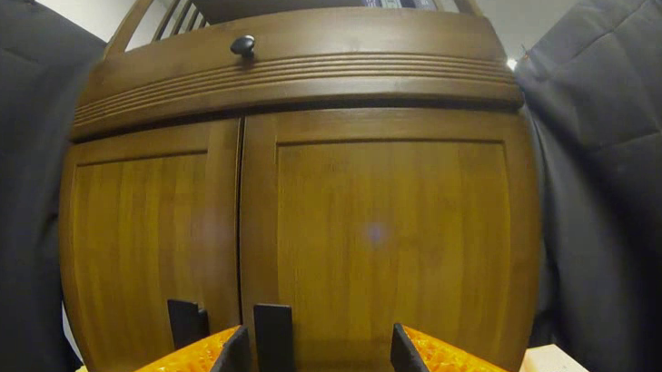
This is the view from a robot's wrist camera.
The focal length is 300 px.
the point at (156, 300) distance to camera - 0.24 m
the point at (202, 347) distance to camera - 0.11 m
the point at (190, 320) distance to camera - 0.21 m
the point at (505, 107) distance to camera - 0.24 m
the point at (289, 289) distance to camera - 0.24 m
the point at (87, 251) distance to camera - 0.26 m
